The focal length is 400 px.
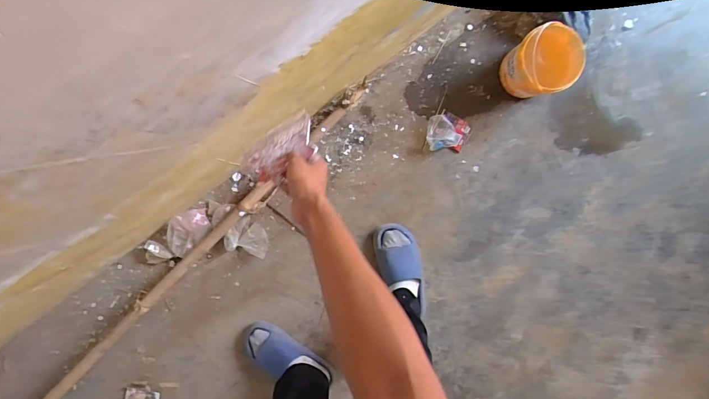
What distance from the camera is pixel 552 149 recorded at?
3.712 ft

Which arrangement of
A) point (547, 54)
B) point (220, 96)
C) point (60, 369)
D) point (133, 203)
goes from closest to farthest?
1. point (220, 96)
2. point (133, 203)
3. point (547, 54)
4. point (60, 369)

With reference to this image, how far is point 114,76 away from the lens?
0.313 metres

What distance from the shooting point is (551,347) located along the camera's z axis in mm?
1202

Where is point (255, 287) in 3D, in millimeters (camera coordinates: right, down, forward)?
(-285, 254, 1160)

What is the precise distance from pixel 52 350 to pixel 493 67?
1489mm

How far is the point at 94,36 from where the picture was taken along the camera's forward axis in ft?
0.841

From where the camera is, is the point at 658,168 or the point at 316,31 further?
the point at 658,168

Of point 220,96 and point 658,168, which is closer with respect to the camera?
point 220,96

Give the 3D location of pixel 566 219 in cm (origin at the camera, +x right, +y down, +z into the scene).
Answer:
(60.6, 5.8, 115.0)

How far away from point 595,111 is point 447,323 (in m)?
0.726

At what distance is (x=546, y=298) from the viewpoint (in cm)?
117.0

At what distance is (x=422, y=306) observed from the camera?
112.5cm

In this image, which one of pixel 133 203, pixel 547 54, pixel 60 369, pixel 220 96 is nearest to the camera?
pixel 220 96

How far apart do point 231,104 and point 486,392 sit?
1.106 metres

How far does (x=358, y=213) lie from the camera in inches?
44.97

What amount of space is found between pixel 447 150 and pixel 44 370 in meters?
1.327

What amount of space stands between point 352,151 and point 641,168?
81.8 centimetres

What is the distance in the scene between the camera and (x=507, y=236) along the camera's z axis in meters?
1.153

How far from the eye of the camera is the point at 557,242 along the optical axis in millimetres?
1170

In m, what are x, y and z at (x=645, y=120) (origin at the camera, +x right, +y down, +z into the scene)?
(0.825, -0.225, 1.137)

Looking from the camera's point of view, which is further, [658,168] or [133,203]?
[658,168]

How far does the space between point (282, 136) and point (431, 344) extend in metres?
0.847
